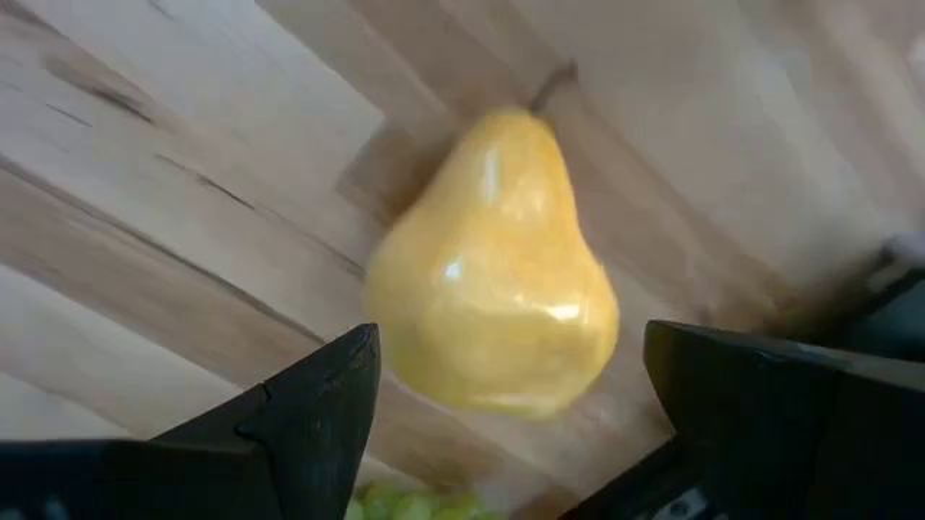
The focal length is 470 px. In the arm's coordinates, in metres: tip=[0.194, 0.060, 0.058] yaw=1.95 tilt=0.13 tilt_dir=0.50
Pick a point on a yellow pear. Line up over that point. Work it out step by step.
Yellow pear: pixel (489, 301)
Spot straight below the gripper: (515, 333)
Gap right in the image ≈ -0.007 m
Gap up in the image ≈ 0.008 m
Image right, in the arm's axes = (cos(yaw), sin(yaw)) = (cos(1.95), sin(1.95)) = (-0.370, 0.929)
Image up, in the arm's axes = (-sin(yaw), cos(yaw)) = (-0.929, -0.370)
Move = gap right · image right + gap up · image up = -0.007 · (-0.370, 0.929) + 0.008 · (-0.929, -0.370) = (-0.005, -0.009) m
Goal = tip + move = (0.194, 0.060) + (-0.005, -0.009) = (0.189, 0.051) m
Length of the move = √((-0.005)² + (-0.009)²) = 0.010 m
Lined up before the move (within 0.02 m)? 0.010 < 0.02, so yes
